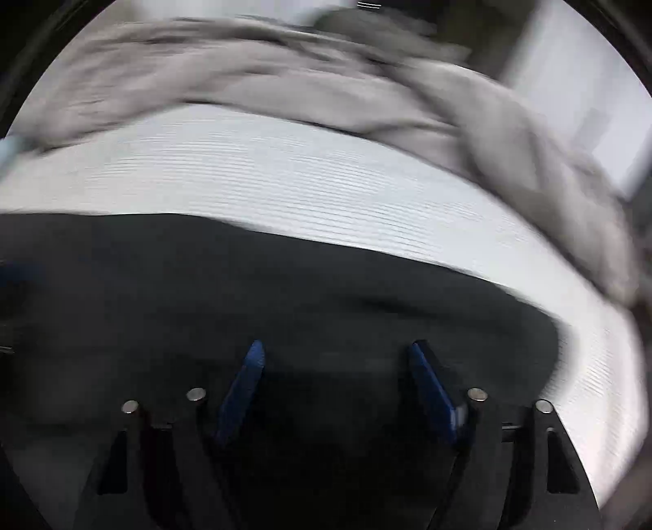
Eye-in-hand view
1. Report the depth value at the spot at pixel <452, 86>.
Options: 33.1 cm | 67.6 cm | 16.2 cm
33.1 cm
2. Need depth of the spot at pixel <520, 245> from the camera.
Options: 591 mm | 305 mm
305 mm
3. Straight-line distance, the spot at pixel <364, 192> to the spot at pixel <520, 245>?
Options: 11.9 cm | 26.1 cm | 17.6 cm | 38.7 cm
26.1 cm
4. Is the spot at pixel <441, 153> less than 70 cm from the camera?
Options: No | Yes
Yes
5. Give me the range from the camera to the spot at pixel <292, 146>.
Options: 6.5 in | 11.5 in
11.5 in
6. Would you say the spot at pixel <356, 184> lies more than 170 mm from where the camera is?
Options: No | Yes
Yes
